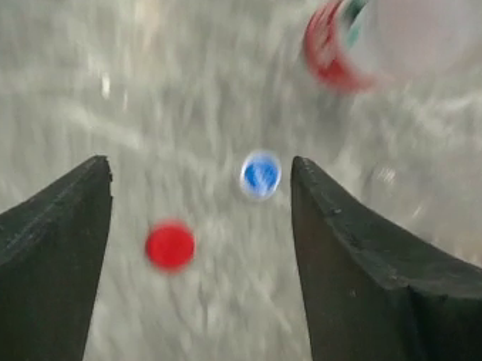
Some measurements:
To slide the small blue cap at (x=259, y=176) away from the red cap at (x=171, y=240), which way should I push it, right or left, from the camera's view?
right
Suppose the frame were flipped horizontally; would the small blue cap at (x=259, y=176) then be leftward of the red cap at (x=171, y=240)?
yes
